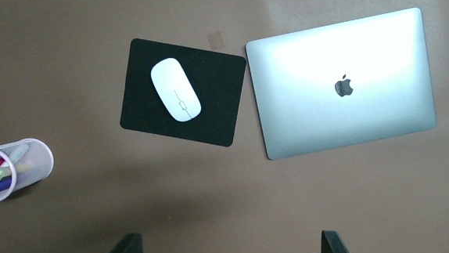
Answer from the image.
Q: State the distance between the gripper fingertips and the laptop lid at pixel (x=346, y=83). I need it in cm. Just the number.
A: 42.0
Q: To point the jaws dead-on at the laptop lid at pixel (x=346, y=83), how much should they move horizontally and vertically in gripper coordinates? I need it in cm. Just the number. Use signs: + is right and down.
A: [17.2, -10.0]
